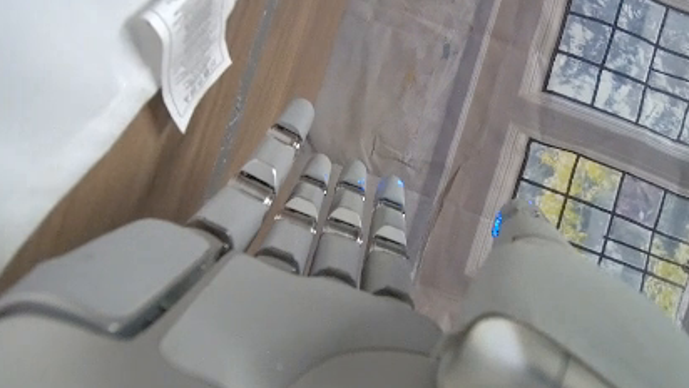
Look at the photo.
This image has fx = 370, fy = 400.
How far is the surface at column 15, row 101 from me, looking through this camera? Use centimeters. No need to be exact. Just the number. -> 10
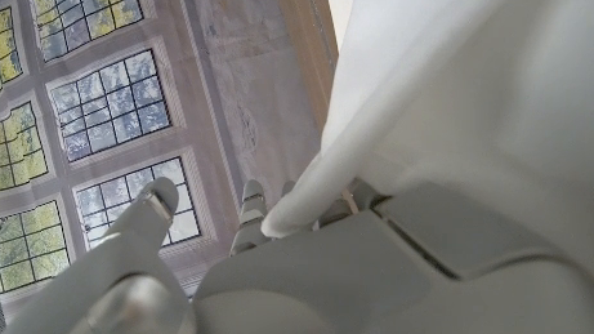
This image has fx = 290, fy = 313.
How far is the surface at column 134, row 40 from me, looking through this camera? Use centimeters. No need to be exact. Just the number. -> 58
